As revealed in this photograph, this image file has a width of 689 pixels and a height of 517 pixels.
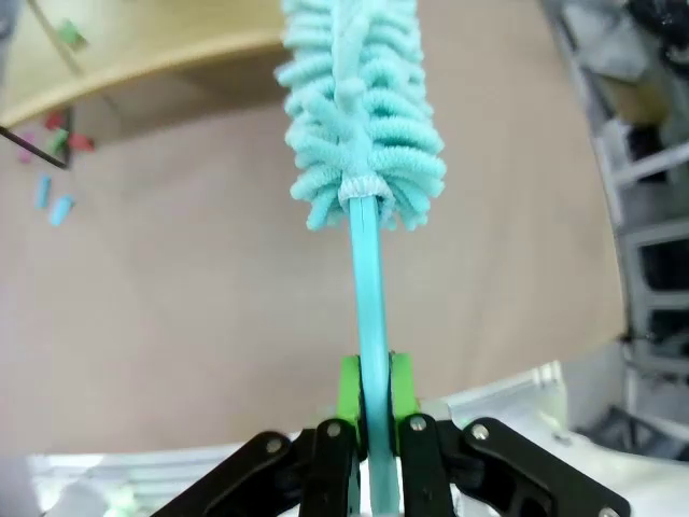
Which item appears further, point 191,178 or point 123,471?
point 123,471

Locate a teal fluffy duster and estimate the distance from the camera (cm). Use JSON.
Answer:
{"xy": [361, 108], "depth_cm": 12.3}

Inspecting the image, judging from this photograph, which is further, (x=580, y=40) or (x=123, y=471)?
(x=580, y=40)

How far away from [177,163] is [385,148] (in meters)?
0.412

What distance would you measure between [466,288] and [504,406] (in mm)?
296

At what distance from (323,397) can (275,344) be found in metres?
0.090

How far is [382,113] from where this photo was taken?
126mm

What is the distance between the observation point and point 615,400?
1.548 metres

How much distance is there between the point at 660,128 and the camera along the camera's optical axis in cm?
152.2

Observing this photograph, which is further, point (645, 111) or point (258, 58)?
point (645, 111)

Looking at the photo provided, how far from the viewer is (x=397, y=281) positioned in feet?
1.593

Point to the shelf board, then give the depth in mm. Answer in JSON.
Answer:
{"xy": [163, 44], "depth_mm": 301}

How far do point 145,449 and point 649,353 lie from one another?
77.17 inches

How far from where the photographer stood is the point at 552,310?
1.697 ft

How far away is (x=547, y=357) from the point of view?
51.2 centimetres

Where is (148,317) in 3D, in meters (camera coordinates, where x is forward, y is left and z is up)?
(0.440, 0.248, -0.064)

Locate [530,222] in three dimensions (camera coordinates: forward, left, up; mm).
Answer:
(519, -261, 61)

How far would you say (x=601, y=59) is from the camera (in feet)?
4.778

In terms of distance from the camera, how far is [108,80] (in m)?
0.293
